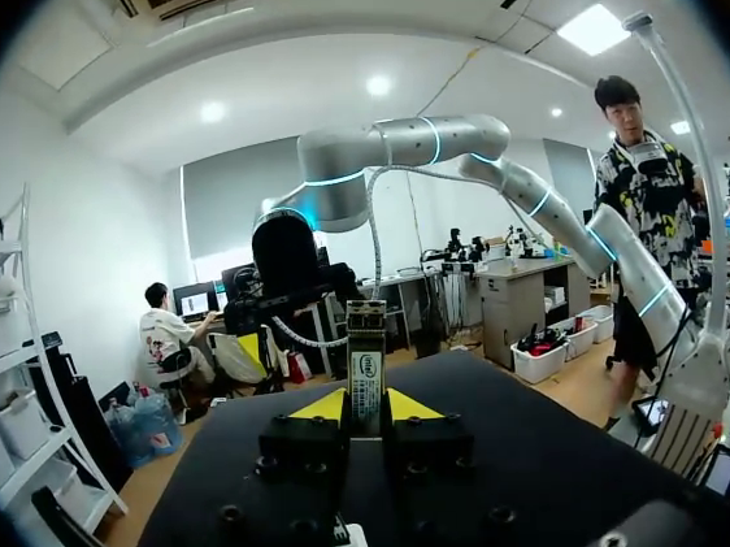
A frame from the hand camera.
(1) Next: pixel <226, 114> or the optical module at <365, 360>, which is closer to the camera?
Solution: The optical module at <365, 360>.
(2) Farther one, pixel <224, 224> or pixel <553, 465>?
Solution: Pixel <224, 224>.
(3) What's the distance from my viewpoint to pixel <460, 277>? No need to be exact.
Solution: 9 feet.
(4) Is pixel <143, 259> out past 5 feet from the camera? True or false?
Solution: True.
(5) Who's closer to the camera, pixel <159, 256> or pixel <296, 191>?
Solution: Pixel <296, 191>.
